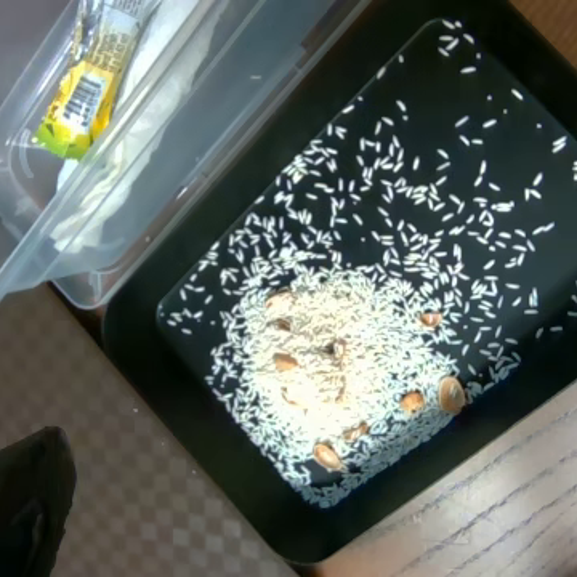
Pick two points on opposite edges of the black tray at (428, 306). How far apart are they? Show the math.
Actual size ≈ 20.5 cm
Edge pixels: (269, 121), (524, 416)
Size in the image = √((524 - 269)² + (416 - 121)²) = 390 px
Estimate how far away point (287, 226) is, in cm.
29.8
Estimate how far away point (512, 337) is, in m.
0.27
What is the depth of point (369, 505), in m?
0.30
